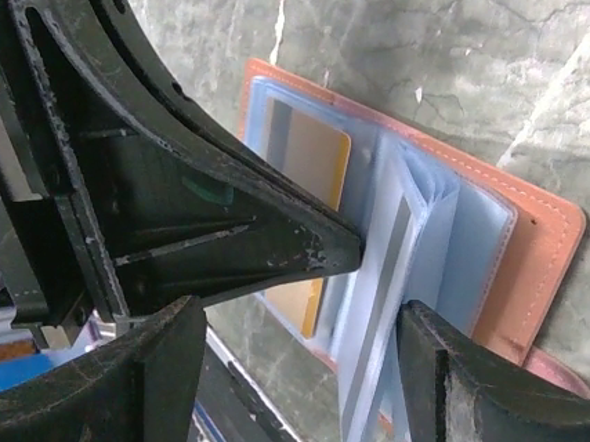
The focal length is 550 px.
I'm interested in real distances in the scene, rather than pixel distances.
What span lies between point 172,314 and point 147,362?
29 mm

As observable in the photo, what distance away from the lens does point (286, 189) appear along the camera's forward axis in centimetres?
17.5

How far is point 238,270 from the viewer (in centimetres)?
18.1

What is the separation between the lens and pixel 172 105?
0.17 meters

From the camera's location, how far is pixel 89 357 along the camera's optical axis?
0.338 ft

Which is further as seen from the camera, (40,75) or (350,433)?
(350,433)

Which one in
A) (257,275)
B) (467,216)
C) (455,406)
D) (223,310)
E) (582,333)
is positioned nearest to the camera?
(455,406)

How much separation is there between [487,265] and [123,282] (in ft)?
0.36

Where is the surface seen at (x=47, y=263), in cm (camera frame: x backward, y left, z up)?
(-16.2, 7.2, -1.2)

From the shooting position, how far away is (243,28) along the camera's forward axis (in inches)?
9.86

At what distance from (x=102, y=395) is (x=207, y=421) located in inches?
10.59

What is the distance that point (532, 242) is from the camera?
0.14 m

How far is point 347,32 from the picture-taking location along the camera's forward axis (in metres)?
0.19

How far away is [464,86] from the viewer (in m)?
0.15

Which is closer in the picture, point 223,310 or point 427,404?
point 427,404

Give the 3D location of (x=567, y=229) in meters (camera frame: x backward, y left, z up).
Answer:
(-0.132, -0.068, -0.002)

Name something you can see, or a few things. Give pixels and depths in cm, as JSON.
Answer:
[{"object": "raised blue sleeves", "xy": [401, 261], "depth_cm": 15.1}]

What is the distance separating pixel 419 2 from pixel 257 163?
70 millimetres
